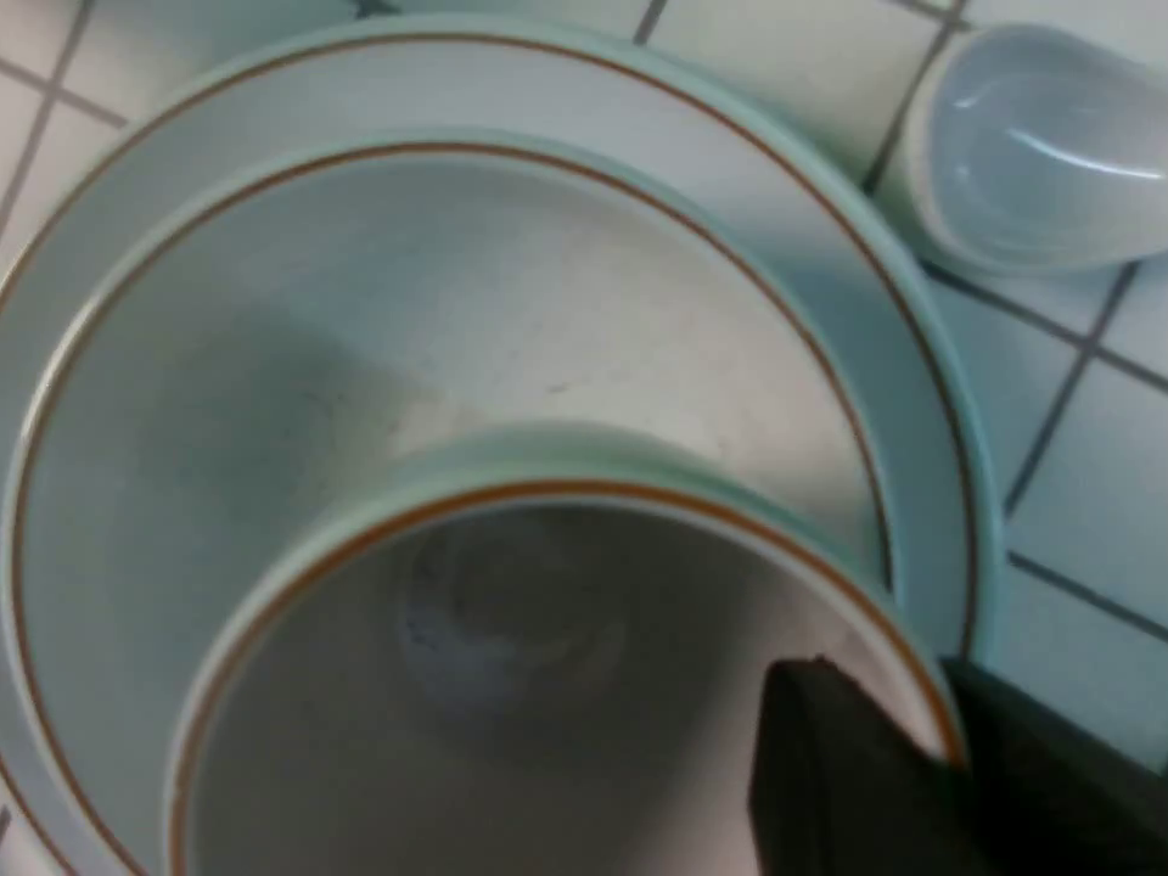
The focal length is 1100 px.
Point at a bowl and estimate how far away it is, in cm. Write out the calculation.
Location: (397, 304)
Edge pixels: (5, 601), (779, 283)
Span in the image = √((779 - 5)² + (601 - 283)²) = 837 px
Physical span ≈ 15.2 cm
Distance from the camera = focal length · physical span / span in the image = 1100 · 15.2 / 837 = 20.0 cm
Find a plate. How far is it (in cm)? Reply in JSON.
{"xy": [518, 86], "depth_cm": 19.3}
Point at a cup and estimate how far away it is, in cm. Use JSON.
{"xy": [518, 681], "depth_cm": 18.6}
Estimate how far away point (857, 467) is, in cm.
19.5
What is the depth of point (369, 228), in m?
0.20
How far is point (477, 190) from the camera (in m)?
0.19
